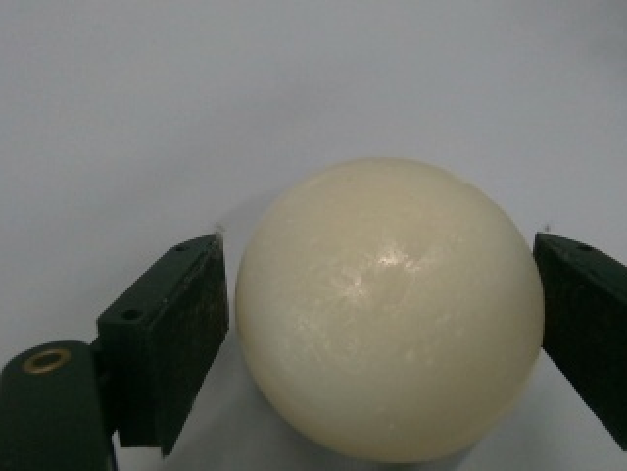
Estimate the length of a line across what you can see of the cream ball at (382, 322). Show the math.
Real size ≈ 6.5 cm
Opposite edges: (321, 444), (455, 177)
Size in pixels = √((455 − 321)² + (444 − 177)²) = 299 px
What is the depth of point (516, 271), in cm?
7.9
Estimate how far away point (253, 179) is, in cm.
13.6
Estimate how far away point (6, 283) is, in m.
0.11
